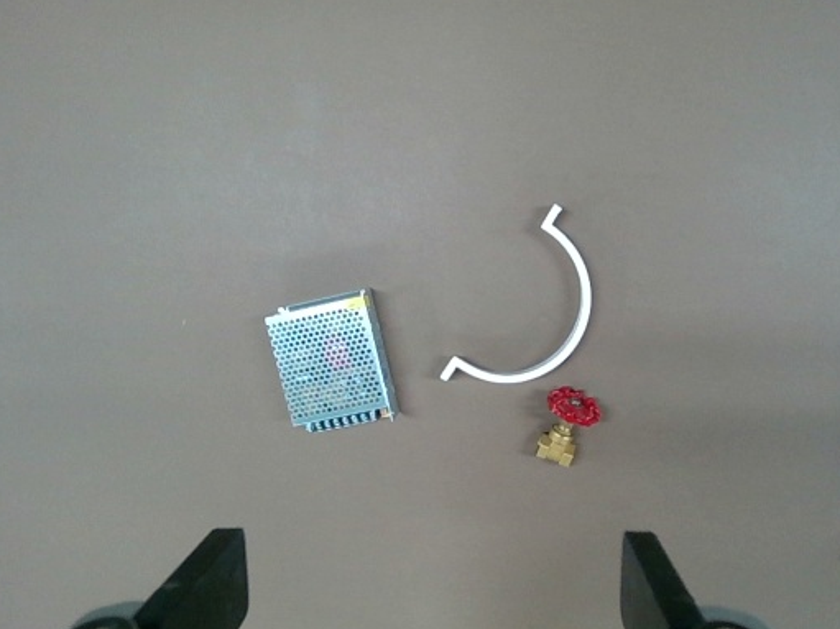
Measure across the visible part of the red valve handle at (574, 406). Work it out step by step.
Actual span ~ 5.2 cm
Opposite edges: (547, 397), (600, 415)
Span in the image = sqrt((600 - 547)**2 + (415 - 397)**2) = 56 px
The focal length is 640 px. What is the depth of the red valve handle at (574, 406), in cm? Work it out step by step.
Depth = focal length * actual span / span in the image = 640 * 5.2 / 56 = 59.4 cm
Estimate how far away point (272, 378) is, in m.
0.651
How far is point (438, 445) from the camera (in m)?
0.648
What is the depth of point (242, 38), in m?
0.614
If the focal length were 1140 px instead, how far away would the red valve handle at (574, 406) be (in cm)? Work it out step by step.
Depth = focal length * actual span / span in the image = 1140 * 5.2 / 56 = 105.9 cm
